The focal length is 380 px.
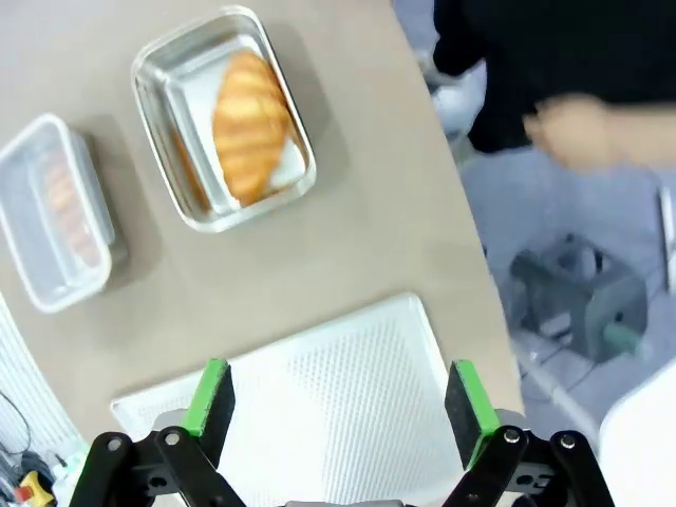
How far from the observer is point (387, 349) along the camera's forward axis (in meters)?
0.405

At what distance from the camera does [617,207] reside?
50.15 inches

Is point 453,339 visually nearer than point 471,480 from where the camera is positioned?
No

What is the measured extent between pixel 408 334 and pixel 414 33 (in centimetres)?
115.0

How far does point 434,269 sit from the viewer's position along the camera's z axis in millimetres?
387

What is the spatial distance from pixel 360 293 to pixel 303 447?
0.694 ft

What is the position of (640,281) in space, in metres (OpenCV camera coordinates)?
(0.897, 0.059, 0.890)

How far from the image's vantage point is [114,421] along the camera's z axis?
1.401 feet

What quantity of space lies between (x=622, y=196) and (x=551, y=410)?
98.6cm

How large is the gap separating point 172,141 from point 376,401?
1.158ft

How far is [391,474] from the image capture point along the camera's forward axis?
0.447 meters

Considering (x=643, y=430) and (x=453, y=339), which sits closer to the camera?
(x=453, y=339)

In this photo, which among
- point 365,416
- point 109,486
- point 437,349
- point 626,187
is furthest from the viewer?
point 626,187

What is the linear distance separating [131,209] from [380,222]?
0.263 meters

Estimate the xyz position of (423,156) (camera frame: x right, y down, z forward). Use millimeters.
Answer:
(82, -102, 360)

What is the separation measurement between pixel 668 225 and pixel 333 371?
5.646 feet

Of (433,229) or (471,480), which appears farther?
(433,229)

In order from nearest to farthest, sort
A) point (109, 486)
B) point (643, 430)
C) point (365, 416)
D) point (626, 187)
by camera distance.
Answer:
point (109, 486) < point (365, 416) < point (643, 430) < point (626, 187)

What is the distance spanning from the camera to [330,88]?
0.343 meters

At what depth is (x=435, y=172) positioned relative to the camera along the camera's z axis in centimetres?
36.4

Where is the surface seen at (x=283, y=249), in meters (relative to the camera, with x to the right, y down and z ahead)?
(-0.055, -0.012, 0.379)

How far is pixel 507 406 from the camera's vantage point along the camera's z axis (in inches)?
16.92

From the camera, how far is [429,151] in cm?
35.9
